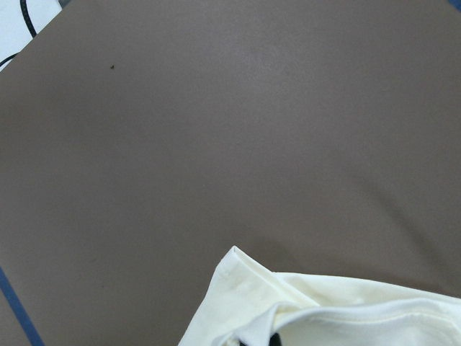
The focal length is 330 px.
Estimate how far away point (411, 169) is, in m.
0.219
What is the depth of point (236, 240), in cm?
24.1
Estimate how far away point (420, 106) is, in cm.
22.2
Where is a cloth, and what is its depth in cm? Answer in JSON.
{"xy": [252, 303], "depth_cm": 22.1}
